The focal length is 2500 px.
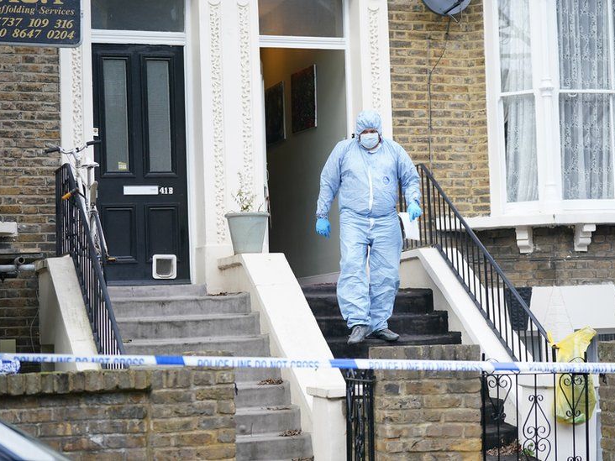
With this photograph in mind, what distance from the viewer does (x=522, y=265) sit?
76.7 feet

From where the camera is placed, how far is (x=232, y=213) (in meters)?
21.9

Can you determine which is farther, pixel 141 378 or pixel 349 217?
pixel 349 217

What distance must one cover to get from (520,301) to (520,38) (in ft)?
15.6

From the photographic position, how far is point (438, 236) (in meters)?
23.5

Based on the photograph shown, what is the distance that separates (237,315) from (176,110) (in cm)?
366

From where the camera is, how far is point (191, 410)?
13.7 meters

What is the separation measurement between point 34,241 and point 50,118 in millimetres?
1114

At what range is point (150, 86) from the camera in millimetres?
23582

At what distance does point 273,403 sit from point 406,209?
5.07 metres

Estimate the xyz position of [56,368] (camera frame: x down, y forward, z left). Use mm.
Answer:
(1127, 20448, 2052)

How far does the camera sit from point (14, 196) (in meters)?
21.9

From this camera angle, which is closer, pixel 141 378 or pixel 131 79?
pixel 141 378

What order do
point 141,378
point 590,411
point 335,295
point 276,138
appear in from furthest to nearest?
point 276,138
point 335,295
point 590,411
point 141,378

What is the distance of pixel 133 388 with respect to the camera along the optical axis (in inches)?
529

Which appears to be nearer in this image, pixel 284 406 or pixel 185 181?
pixel 284 406

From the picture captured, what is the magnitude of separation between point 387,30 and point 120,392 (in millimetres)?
11218

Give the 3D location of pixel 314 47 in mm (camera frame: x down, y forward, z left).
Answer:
(-1814, 24720, -71)

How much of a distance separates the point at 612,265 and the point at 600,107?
1565 millimetres

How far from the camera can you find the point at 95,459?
13304 mm

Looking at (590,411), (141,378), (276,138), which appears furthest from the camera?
(276,138)

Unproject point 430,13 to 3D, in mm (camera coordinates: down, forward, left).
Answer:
(-2106, 24237, -1196)

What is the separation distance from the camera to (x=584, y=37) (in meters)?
24.0
